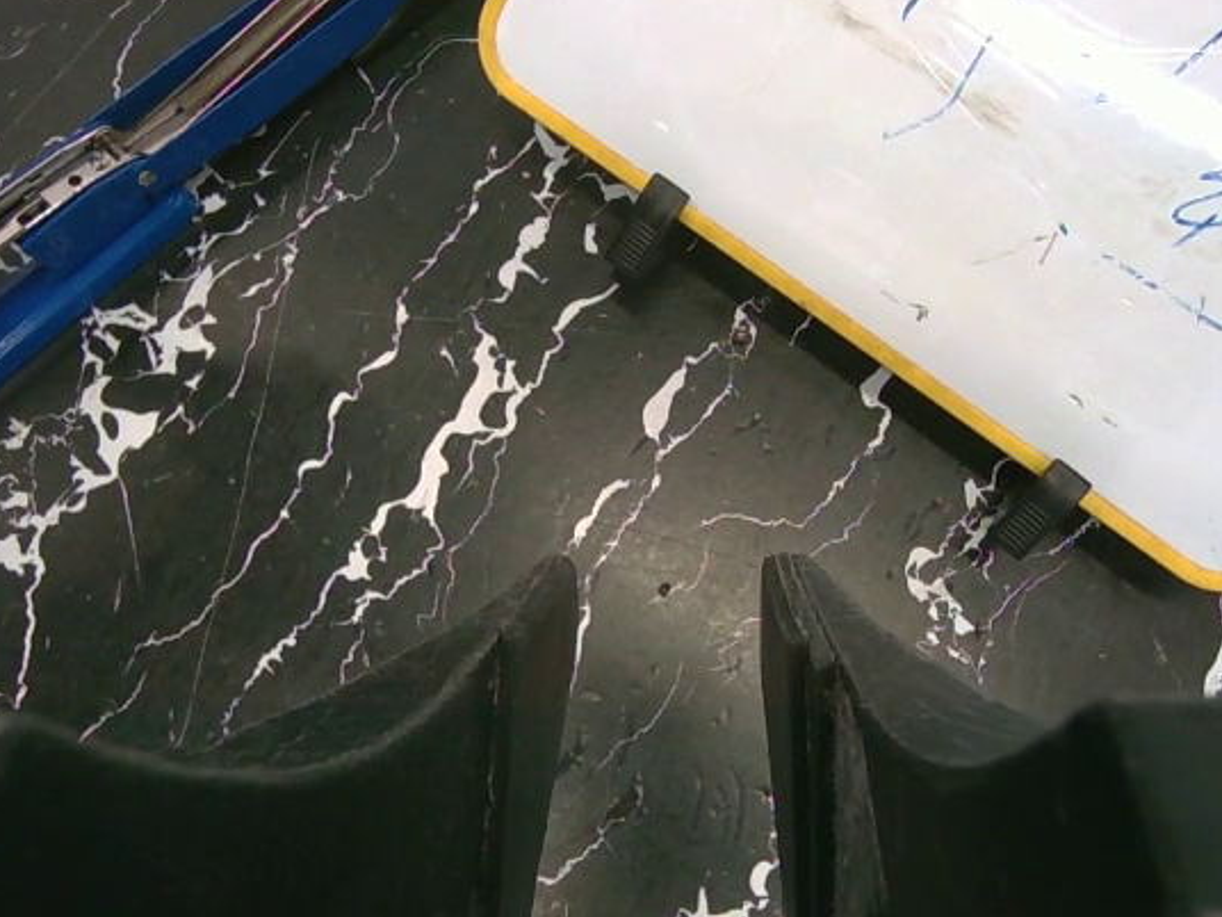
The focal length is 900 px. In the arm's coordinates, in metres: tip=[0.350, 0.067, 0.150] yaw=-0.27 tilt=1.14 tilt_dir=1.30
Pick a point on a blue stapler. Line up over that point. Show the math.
Blue stapler: at (80, 220)
Going straight down, the gripper lands at: (670, 636)
Gap right in the image: about -0.186 m
Gap up in the image: about 0.124 m
Image right, in the arm's axes = (cos(yaw), sin(yaw)) = (cos(-0.27), sin(-0.27)) = (0.964, -0.267)
Image up, in the arm's axes = (-sin(yaw), cos(yaw)) = (0.267, 0.964)
Move = gap right * image right + gap up * image up = -0.186 * (0.964, -0.267) + 0.124 * (0.267, 0.964) = (-0.146, 0.169) m
Target = tip + move = (0.350, 0.067) + (-0.146, 0.169) = (0.204, 0.236) m
Length of the move = sqrt((-0.146)^2 + 0.169^2) = 0.223 m
Lined up before the move (within 0.02 m)? 0.223 >= 0.02, so no
